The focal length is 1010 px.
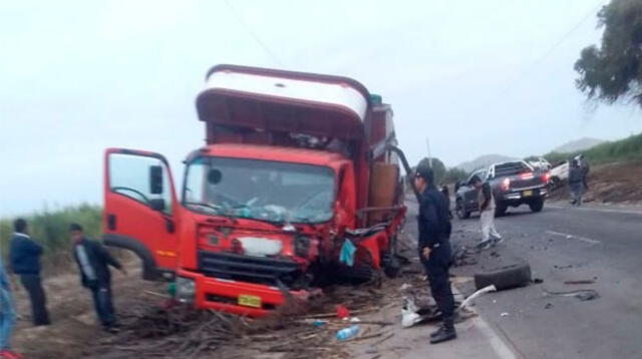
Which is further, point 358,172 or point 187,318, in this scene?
point 358,172

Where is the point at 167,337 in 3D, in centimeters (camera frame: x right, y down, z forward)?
(-196, 201, 1284)

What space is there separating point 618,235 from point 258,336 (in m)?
11.2

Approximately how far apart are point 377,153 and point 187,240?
5.03 meters

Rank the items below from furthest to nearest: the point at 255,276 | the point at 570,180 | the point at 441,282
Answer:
the point at 570,180 → the point at 255,276 → the point at 441,282

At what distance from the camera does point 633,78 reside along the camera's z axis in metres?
49.5

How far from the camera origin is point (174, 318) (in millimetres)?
13172

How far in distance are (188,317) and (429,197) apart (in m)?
4.00

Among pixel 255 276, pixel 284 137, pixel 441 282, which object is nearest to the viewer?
pixel 441 282

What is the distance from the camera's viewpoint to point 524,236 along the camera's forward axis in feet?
78.8

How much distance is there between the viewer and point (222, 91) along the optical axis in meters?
14.6

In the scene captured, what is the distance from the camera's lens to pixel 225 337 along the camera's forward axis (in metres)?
12.3

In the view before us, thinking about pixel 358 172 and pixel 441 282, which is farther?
pixel 358 172

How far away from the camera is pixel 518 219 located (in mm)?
31906

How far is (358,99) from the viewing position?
15422 mm

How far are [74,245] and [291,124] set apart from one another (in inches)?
143

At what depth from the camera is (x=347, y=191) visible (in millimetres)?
14516

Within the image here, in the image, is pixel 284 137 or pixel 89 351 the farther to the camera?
pixel 284 137

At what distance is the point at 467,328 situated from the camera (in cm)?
1153

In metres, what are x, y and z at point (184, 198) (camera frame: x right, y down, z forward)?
(-1.87, 0.25, 13.73)

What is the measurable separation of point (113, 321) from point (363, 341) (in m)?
4.24

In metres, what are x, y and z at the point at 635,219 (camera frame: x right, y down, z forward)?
(7.99, 1.01, 25.59)

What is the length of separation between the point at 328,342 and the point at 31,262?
534cm
